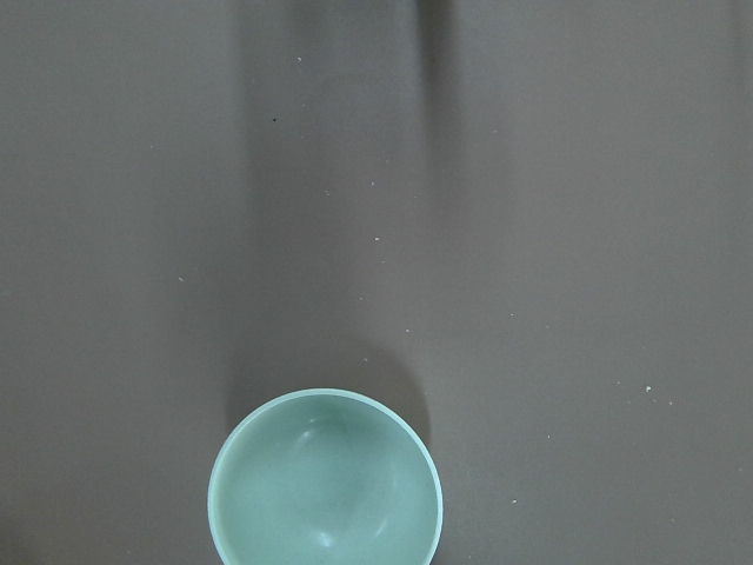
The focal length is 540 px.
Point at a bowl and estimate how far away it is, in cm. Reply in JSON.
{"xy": [322, 479], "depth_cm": 36.4}
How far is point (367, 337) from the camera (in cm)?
36.4
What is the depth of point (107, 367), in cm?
37.2
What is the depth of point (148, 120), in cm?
36.7
